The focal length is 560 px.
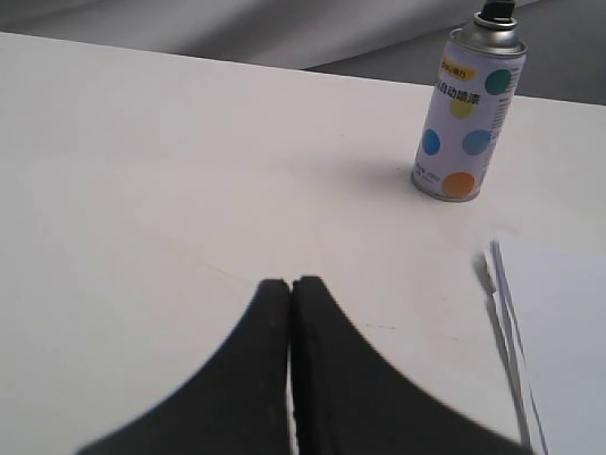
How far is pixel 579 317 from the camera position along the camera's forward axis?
1.233 feet

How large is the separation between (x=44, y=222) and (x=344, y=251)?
0.717 ft

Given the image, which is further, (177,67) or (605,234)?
(177,67)

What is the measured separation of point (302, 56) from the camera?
924 mm

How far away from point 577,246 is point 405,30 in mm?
563

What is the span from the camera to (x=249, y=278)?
37.6cm

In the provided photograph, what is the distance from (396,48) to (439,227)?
0.558m

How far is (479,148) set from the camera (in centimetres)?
44.7

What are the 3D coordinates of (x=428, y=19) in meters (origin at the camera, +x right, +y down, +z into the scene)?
(0.200, -0.332, 0.885)

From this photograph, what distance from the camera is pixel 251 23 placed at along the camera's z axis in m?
0.887

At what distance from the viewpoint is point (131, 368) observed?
1.021ft

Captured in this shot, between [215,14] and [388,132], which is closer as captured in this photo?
[388,132]

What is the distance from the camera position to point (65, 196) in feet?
1.411

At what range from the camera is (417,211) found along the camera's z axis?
18.12 inches

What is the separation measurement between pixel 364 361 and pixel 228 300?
0.916 ft

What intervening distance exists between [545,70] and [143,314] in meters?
0.847

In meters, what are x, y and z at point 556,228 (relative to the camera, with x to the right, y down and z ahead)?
(0.204, 0.000, 0.461)

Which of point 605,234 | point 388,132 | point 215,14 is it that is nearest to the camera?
point 605,234

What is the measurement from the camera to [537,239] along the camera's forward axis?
1.463ft

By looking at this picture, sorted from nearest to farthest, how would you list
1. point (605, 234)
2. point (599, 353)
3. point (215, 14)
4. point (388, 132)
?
1. point (599, 353)
2. point (605, 234)
3. point (388, 132)
4. point (215, 14)

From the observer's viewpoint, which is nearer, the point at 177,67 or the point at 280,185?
the point at 280,185

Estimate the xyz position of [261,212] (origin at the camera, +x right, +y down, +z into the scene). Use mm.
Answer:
(-33, -12, 437)

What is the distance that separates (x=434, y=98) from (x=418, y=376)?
0.231 metres
